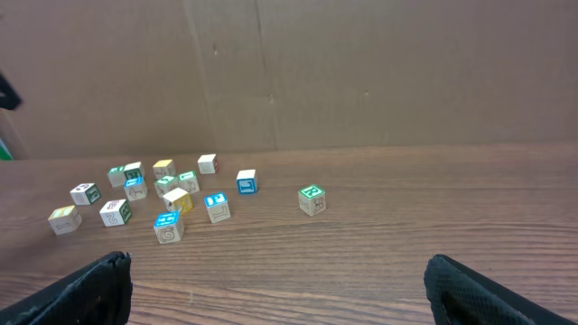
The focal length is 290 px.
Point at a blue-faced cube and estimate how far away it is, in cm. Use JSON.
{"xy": [169, 227], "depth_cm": 39.2}
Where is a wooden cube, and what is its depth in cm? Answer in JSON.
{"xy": [65, 219], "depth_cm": 45.1}
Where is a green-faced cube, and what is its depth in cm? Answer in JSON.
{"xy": [312, 194], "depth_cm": 41.7}
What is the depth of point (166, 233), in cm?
39.6
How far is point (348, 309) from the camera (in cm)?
28.3
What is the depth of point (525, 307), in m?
0.062
